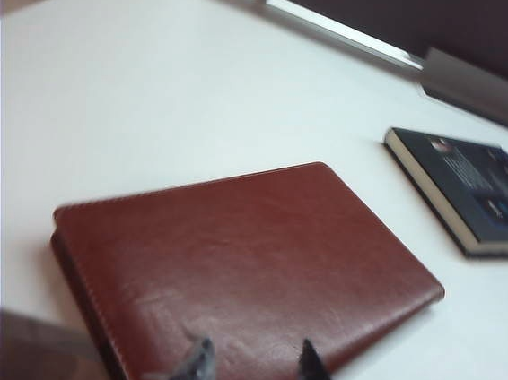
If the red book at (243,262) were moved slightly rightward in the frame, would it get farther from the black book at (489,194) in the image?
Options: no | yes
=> no
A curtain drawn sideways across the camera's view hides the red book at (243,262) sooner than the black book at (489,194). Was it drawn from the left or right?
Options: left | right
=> left
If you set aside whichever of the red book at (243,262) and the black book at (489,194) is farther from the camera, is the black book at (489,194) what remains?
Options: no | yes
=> no
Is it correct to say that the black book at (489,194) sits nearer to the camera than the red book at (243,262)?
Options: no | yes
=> no
